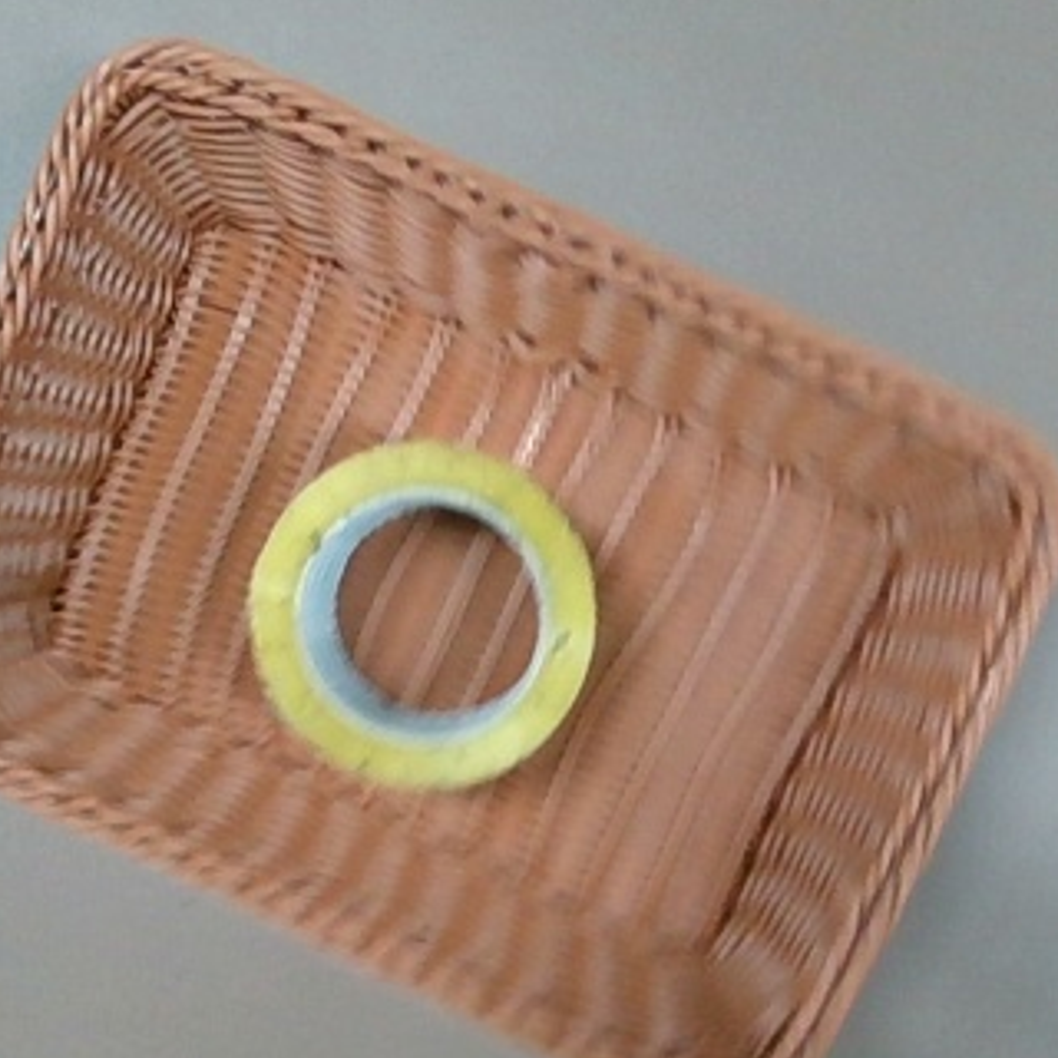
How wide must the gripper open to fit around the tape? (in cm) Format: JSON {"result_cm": 11.2}
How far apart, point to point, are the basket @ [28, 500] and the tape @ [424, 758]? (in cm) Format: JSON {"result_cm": 16.7}
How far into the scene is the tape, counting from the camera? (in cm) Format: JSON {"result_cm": 42.3}
